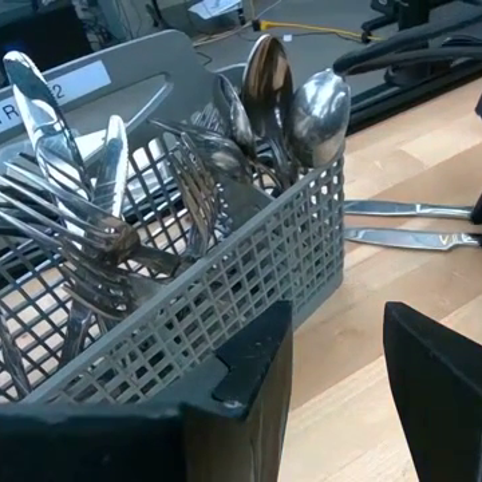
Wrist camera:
To face the silverware located at (115, 201) head-on, the hand should translate 9.2cm to the left and 0.4cm up.
The silverware located at (115, 201) lies ahead of the gripper tips, along the gripper axis, by 10.6cm.
